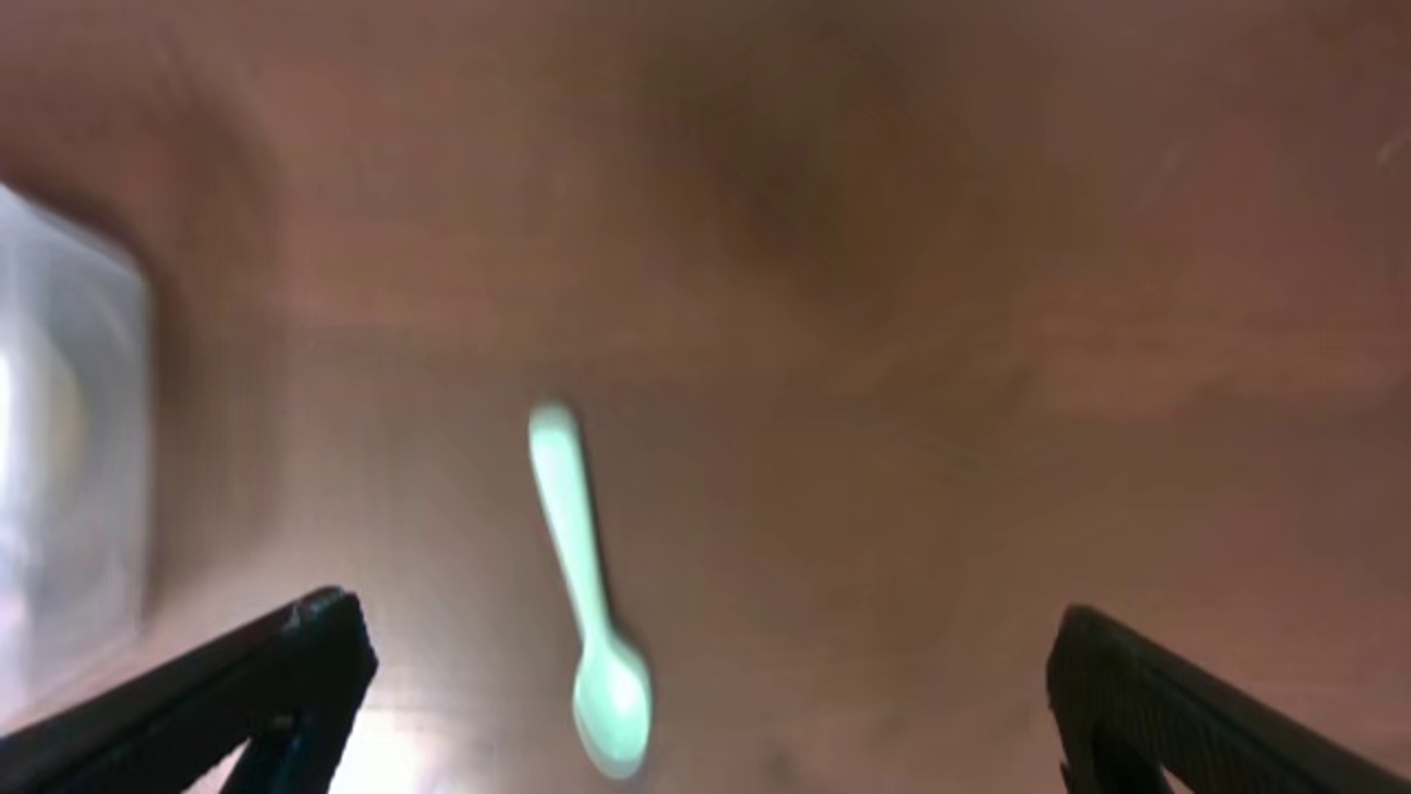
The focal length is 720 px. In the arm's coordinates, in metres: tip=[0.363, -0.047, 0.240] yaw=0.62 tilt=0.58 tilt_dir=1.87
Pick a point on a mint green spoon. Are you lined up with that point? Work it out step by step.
Mint green spoon: pixel (609, 684)
Spot straight below the gripper: (595, 529)
Offset right in the picture: about 0.008 m
Offset up in the picture: about -0.072 m
Picture right, in the arm's axes = (cos(yaw), sin(yaw)) = (cos(0.62), sin(0.62)) = (0.814, 0.581)
Picture up, in the arm's axes = (-sin(yaw), cos(yaw)) = (-0.581, 0.814)
Move = offset right * picture right + offset up * picture up = 0.008 * (0.814, 0.581) + (-0.072) * (-0.581, 0.814) = (0.048, -0.054) m
Target = tip + move = (0.363, -0.047) + (0.048, -0.054) = (0.411, -0.101) m
Distance to move = sqrt(0.048^2 + (-0.054)^2) = 0.072 m
Lined up (within 0.02 m)? 0.072 >= 0.02, so no
